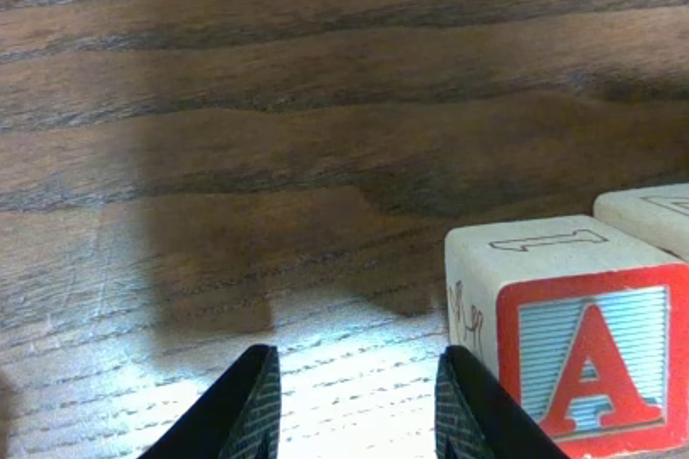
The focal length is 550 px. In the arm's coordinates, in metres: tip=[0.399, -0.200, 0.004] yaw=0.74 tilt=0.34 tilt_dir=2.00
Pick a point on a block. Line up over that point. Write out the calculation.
Block: pixel (571, 310)
Going straight down, the gripper lands at: (342, 341)
Gap right in the image ~ 0.030 m
Gap up in the image ~ 0.018 m
Image right, in the arm's axes = (cos(yaw), sin(yaw)) = (cos(0.74), sin(0.74)) = (0.738, 0.674)
Image up, in the arm's axes = (-sin(yaw), cos(yaw)) = (-0.674, 0.738)
Move = gap right * image right + gap up * image up = 0.030 * (0.738, 0.674) + 0.018 * (-0.674, 0.738) = (0.010, 0.034) m
Target = tip + move = (0.399, -0.200) + (0.010, 0.034) = (0.409, -0.166) m
Length of the move = sqrt(0.010**2 + 0.034**2) = 0.035 m
Lined up before the move (within 0.02 m)? 0.035 >= 0.02, so no
